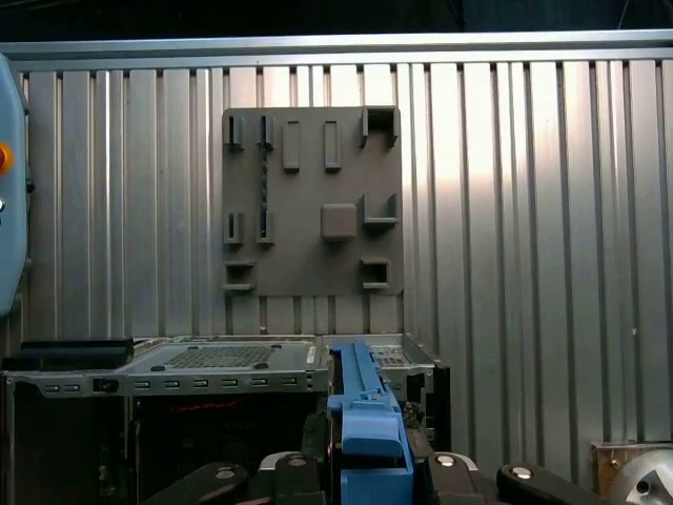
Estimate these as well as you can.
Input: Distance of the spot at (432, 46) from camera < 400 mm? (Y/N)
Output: N
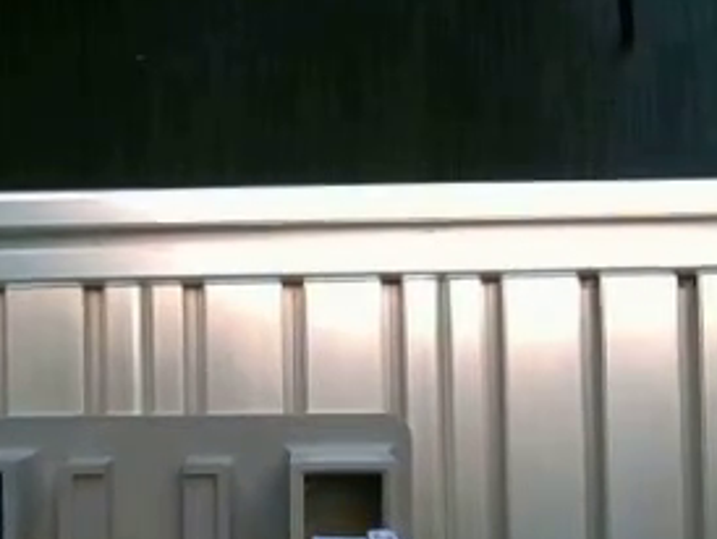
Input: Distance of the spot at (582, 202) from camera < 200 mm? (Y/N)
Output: N
